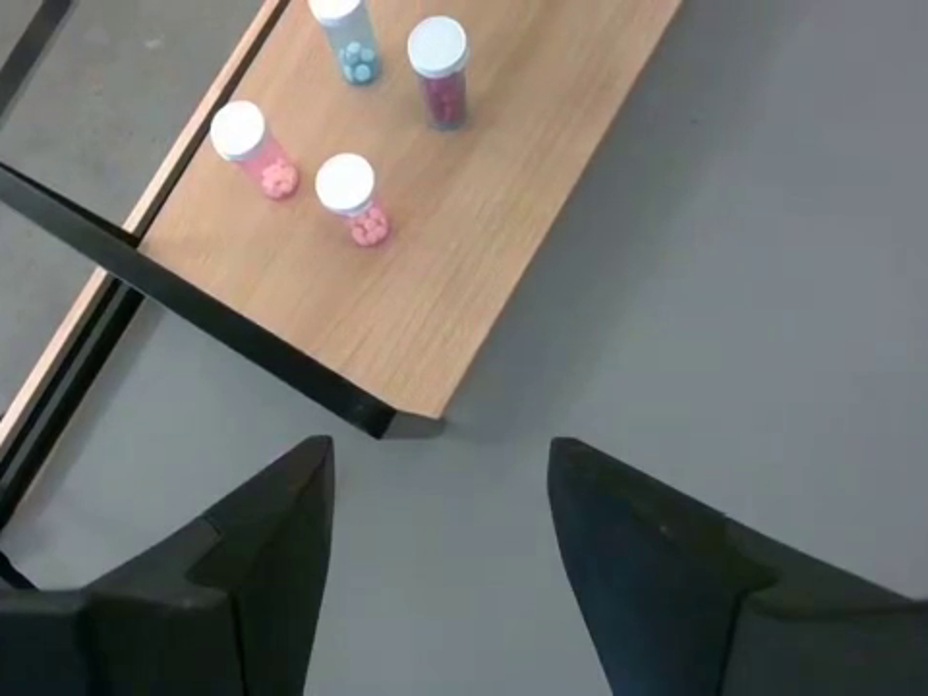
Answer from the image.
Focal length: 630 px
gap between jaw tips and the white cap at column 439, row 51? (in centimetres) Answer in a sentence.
The gap from the gripper tips to the white cap at column 439, row 51 is around 22.9 cm.
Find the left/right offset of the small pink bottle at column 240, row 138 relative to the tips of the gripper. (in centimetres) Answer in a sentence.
To be in line with the small pink bottle at column 240, row 138, the fingertips should slide 7.8 cm to the left.
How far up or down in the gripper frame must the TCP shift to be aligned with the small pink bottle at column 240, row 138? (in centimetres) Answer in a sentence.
To bring the jaws onto the small pink bottle at column 240, row 138 vertically in the wrist view, the gripper should travel 5.1 cm up.
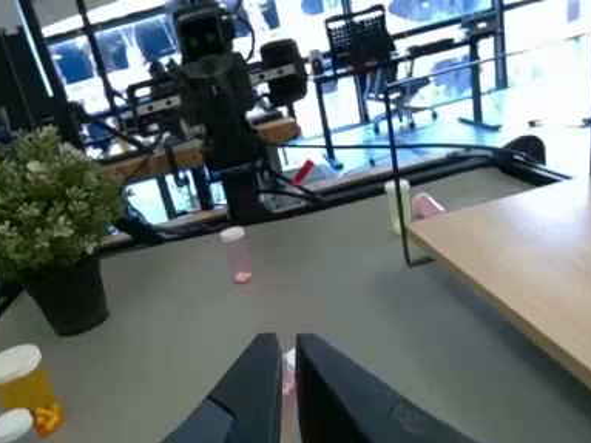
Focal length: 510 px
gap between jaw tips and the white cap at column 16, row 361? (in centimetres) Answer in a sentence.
The gap from the gripper tips to the white cap at column 16, row 361 is around 40.0 cm.
